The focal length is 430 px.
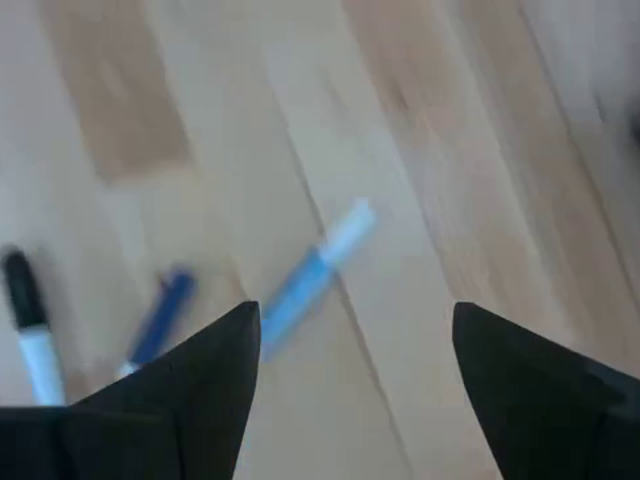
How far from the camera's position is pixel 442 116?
0.198 meters

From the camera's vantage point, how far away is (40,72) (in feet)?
0.659

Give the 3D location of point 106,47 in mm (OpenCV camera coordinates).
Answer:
(-101, -91, 201)

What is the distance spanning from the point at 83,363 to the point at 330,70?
0.578ft

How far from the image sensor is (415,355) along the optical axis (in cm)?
19.4

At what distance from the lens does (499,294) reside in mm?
195

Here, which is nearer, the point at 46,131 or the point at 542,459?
the point at 542,459

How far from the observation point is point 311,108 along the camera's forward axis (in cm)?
19.9

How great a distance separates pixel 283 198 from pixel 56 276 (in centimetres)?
11.1

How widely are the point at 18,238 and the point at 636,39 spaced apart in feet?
0.986

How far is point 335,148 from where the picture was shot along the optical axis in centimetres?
19.8

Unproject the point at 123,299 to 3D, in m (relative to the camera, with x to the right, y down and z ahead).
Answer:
(-0.090, 0.027, 0.196)

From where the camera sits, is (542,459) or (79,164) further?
(79,164)

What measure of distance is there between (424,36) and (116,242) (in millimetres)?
171

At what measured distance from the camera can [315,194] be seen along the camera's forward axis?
7.77 inches

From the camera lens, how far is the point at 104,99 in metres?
0.200
